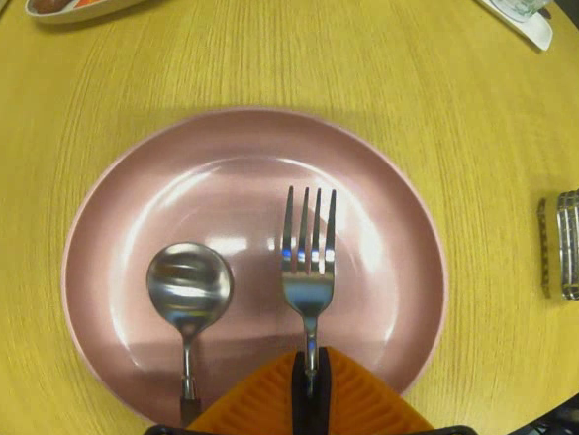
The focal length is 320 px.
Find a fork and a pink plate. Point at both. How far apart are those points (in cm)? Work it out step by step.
Fork: pixel (305, 301), depth ≈ 13.7 cm
Pink plate: pixel (191, 187), depth ≈ 16.4 cm
Difference in the image plane ≈ 8.7 cm
Depth difference = 16.4 - 13.7 = 2.7 cm
Straight-line distance = √(difference in the image plane² + depth difference²) = √(8.7² + 2.7²) = 9.1 cm
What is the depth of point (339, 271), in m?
0.18
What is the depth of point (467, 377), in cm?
19.8
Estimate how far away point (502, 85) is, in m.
0.26
